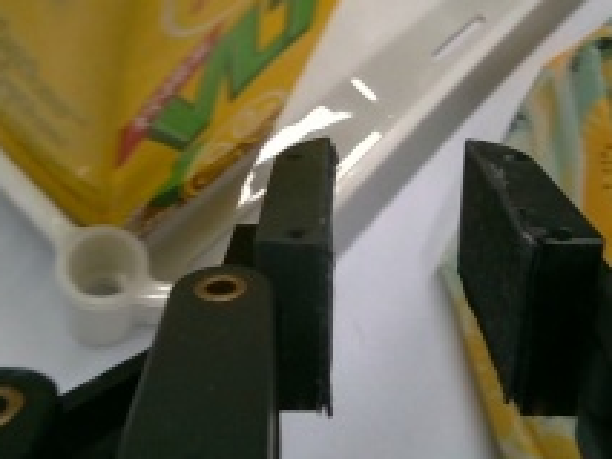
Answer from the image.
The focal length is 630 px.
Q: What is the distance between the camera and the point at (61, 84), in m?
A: 0.094 metres.
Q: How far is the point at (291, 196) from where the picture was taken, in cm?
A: 9.0 centimetres.
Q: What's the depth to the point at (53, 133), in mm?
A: 108 millimetres.
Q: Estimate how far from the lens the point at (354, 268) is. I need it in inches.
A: 7.0 inches.
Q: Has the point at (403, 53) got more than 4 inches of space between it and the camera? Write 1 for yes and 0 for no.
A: 1
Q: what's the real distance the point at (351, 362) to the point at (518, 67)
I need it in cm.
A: 13.2 centimetres.
